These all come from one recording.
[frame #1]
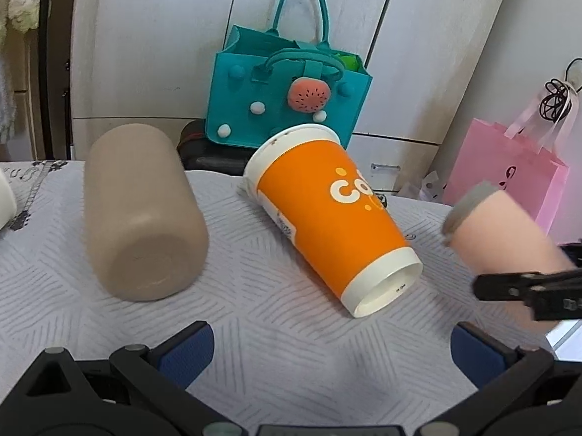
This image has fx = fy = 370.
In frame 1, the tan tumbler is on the left.
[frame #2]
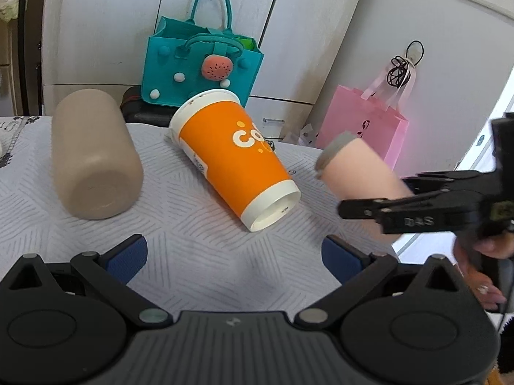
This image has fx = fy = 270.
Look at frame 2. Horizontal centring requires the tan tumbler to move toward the right.
